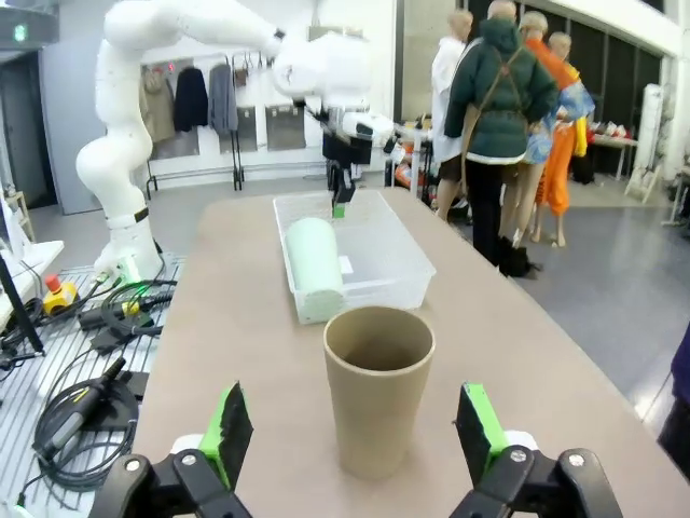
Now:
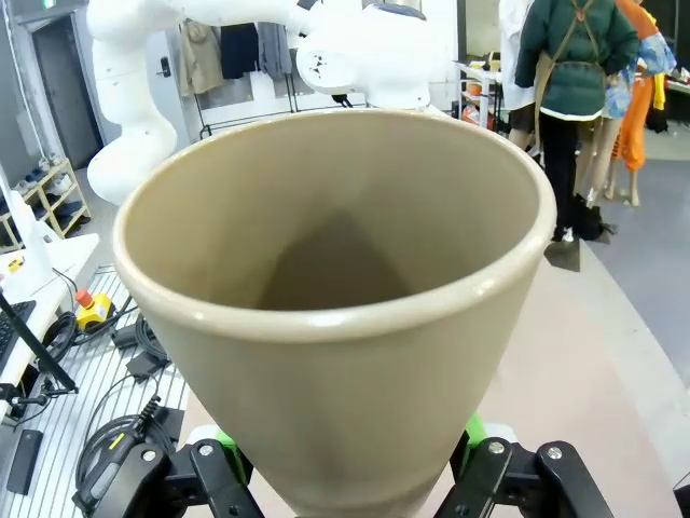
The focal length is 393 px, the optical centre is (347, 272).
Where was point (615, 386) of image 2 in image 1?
[535, 316]
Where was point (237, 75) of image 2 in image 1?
[187, 127]
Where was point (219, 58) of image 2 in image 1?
[171, 111]
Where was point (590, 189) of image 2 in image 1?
[515, 229]
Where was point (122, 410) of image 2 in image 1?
[85, 376]
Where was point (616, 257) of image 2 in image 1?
[544, 292]
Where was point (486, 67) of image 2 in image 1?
[419, 126]
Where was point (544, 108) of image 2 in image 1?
[471, 153]
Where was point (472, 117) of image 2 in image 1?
[405, 173]
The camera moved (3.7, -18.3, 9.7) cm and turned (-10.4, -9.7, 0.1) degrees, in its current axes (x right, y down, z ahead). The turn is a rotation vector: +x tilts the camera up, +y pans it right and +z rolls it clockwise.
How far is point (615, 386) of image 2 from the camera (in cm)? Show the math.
In image 1: (535, 316)
Lens distortion: too large to triangulate
Depth ≈ 42.4 cm
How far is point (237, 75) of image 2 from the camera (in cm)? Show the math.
In image 1: (187, 127)
Lens distortion: too large to triangulate
Depth ≈ 331.3 cm
